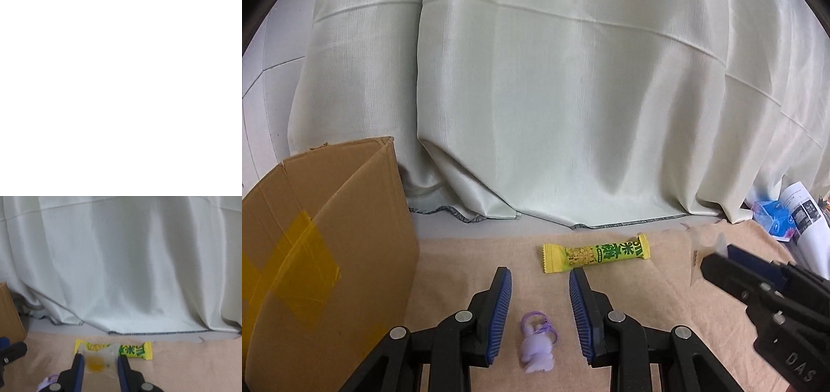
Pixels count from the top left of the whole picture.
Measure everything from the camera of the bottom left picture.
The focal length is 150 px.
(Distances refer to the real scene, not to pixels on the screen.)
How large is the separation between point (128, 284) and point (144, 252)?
8.8 centimetres

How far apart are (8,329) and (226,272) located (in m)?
0.509

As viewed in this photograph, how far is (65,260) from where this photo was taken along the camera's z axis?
1.035 ft

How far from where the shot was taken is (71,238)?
0.298m

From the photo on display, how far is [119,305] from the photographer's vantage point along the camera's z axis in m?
0.373

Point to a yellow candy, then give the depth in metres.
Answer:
(99,361), 0.117 metres

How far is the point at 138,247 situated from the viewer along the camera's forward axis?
0.976 ft

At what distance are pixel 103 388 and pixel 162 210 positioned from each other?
1.049 feet

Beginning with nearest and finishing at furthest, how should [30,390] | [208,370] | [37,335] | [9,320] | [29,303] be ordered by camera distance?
[30,390] < [208,370] < [9,320] < [37,335] < [29,303]

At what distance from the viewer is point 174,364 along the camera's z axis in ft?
0.797

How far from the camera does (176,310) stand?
14.26 inches

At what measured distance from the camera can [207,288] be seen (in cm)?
28.6

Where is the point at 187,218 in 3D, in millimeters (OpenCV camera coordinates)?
(118, -135, 224)

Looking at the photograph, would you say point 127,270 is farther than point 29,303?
No

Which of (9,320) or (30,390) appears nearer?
(30,390)

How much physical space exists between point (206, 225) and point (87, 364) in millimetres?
289

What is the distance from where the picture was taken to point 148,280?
0.331 meters

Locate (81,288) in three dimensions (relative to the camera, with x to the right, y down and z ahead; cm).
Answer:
(-9.4, -1.5, 35.3)
